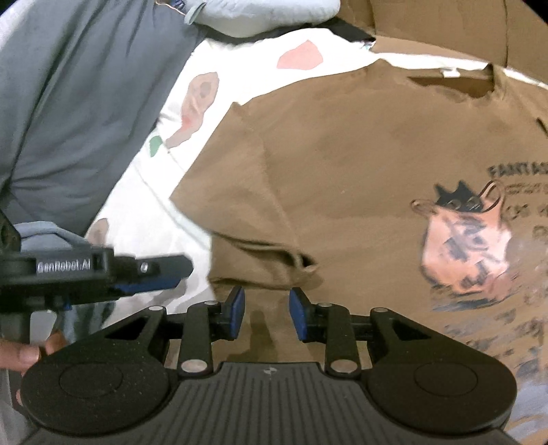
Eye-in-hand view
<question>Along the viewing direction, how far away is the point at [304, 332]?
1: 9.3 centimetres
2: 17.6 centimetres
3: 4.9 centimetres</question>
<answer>1</answer>
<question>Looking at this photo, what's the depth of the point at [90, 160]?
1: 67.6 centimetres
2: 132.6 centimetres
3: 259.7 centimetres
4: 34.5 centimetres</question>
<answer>4</answer>
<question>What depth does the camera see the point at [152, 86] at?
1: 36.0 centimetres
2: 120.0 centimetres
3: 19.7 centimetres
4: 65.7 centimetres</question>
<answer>1</answer>
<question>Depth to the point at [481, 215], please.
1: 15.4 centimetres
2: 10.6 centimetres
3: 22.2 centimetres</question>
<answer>1</answer>
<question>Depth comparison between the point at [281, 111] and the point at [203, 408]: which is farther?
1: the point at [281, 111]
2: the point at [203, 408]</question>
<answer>1</answer>
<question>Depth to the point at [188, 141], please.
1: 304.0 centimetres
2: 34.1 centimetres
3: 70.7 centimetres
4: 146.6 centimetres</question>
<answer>2</answer>
